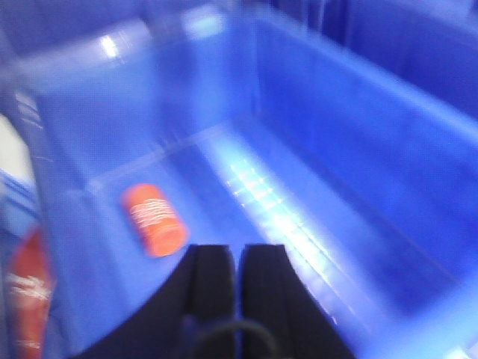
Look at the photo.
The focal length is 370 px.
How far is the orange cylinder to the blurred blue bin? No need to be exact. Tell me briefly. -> The orange cylinder and the blurred blue bin are 25 cm apart.
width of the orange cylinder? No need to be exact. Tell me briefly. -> In reality, the orange cylinder is 5 cm wide.
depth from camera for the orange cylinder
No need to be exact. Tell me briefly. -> In camera coordinates, the orange cylinder has a depth of 43 cm.
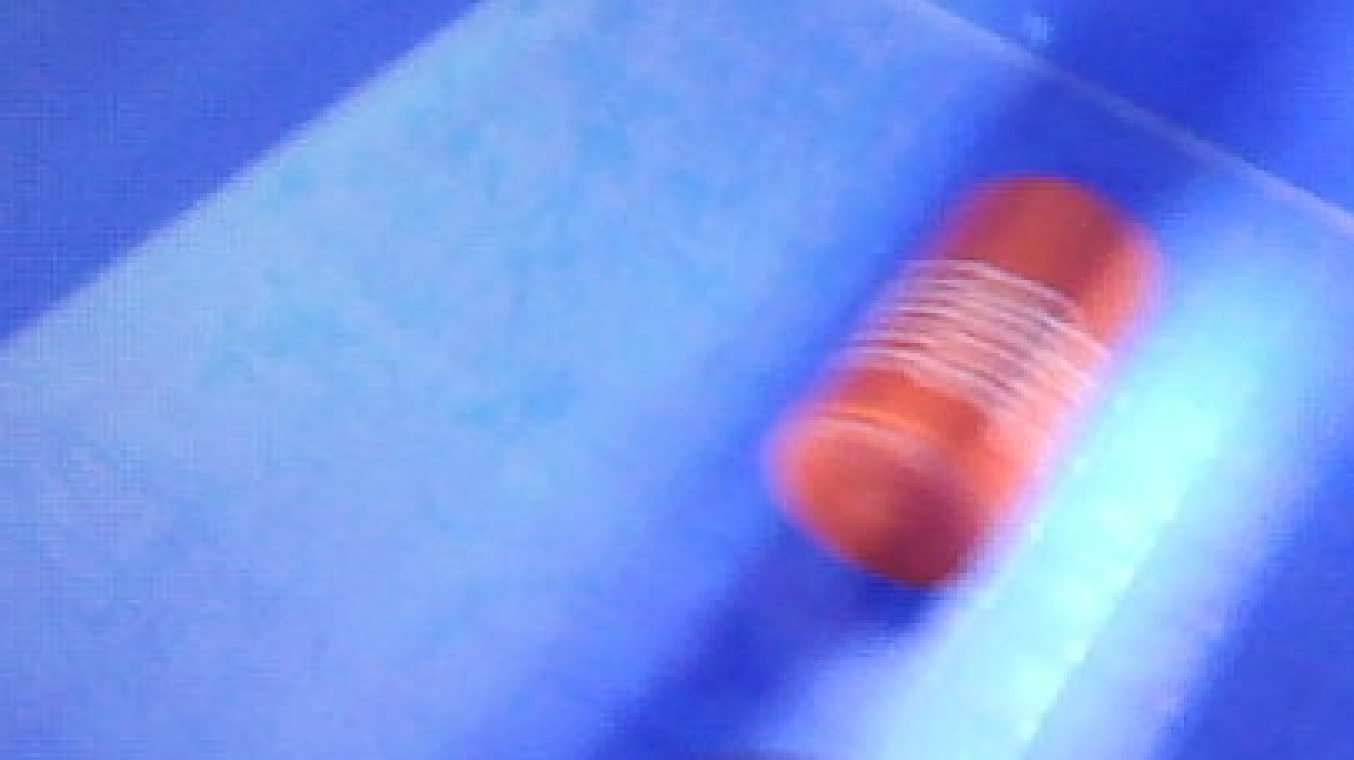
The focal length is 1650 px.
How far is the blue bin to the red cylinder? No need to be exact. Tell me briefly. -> The blue bin and the red cylinder are 14 cm apart.
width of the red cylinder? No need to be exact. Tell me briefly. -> In reality, the red cylinder is 5 cm wide.
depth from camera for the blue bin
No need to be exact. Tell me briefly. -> In camera coordinates, the blue bin has a depth of 33 cm.
